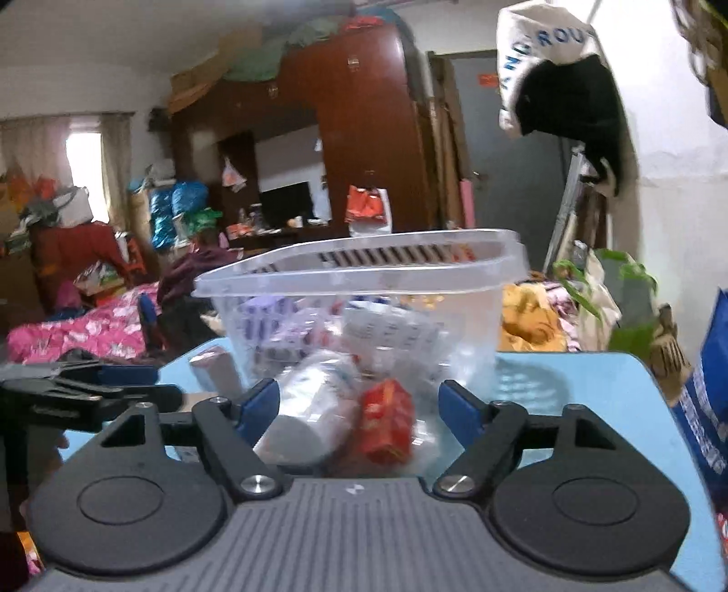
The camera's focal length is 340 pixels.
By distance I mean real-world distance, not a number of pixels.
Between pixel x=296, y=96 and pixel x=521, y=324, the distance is 2565 millimetres.
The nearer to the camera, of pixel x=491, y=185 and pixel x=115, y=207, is pixel x=491, y=185.
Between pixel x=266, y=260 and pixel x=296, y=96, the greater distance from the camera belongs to pixel x=296, y=96.
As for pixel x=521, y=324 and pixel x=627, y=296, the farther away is pixel x=521, y=324.
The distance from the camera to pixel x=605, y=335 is 593 millimetres.
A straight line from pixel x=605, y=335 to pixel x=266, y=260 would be 683 millimetres long.
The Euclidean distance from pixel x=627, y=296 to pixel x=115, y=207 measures 4211 millimetres.
